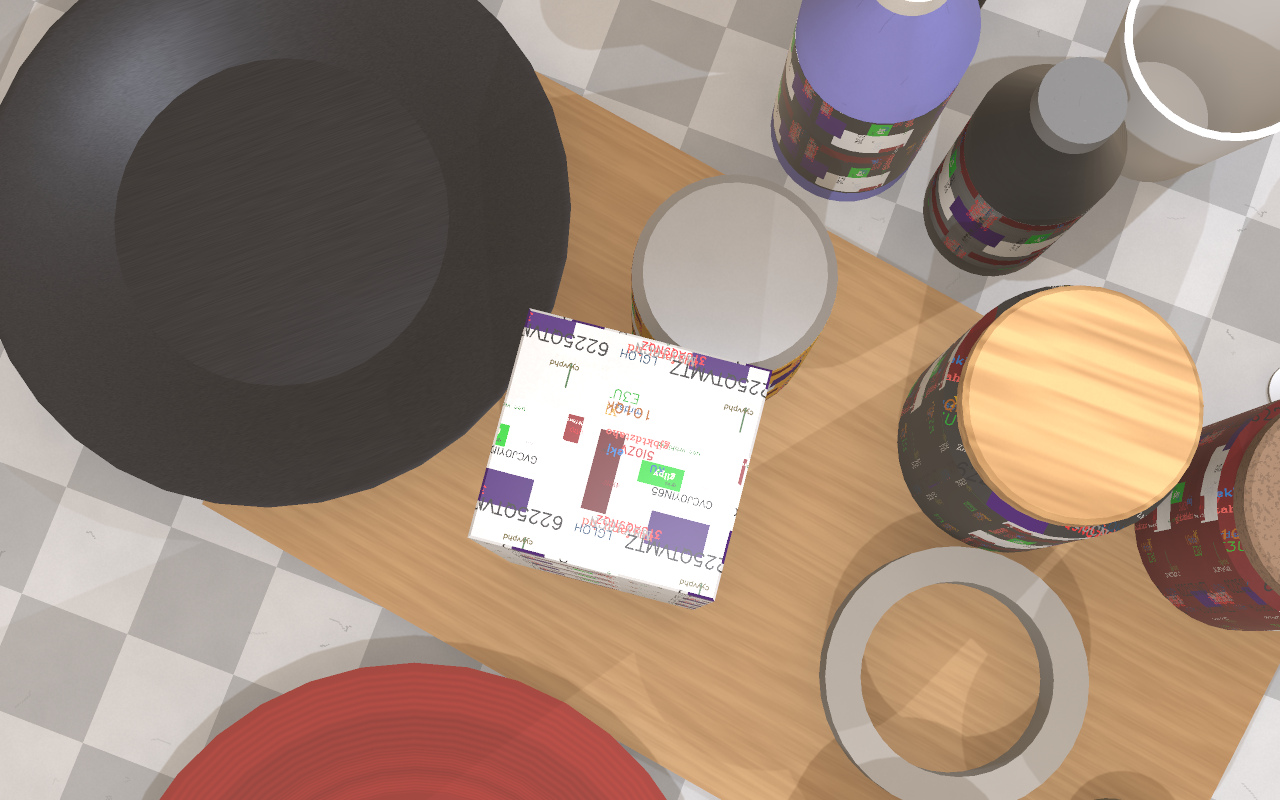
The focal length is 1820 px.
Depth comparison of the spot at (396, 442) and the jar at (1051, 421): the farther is the spot at (396, 442).
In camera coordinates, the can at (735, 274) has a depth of 25.5 in.
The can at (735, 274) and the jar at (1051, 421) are 4.8 in apart.
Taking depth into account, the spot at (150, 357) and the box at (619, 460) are 11.0 in apart.
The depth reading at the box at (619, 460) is 21.7 in.
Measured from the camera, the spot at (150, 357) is 29.4 in away.
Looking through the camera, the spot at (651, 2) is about 30.6 in away.
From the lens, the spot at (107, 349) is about 29.3 in away.
